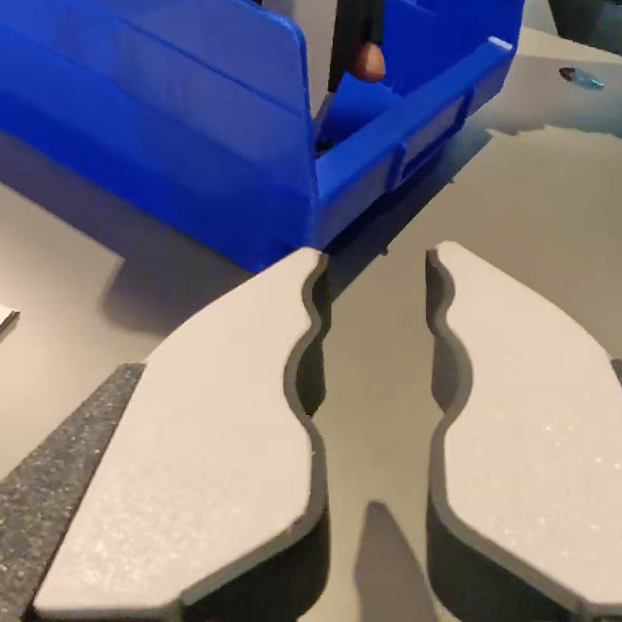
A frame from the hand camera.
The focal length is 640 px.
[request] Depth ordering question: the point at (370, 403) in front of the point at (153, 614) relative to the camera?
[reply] No.
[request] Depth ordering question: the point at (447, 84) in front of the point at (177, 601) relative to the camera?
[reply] No.
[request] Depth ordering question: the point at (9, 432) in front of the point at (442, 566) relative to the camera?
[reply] No.
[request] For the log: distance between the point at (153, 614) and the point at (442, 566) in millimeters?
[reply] Roughly 32 millimeters.
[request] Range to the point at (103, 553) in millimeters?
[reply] Roughly 71 millimeters.
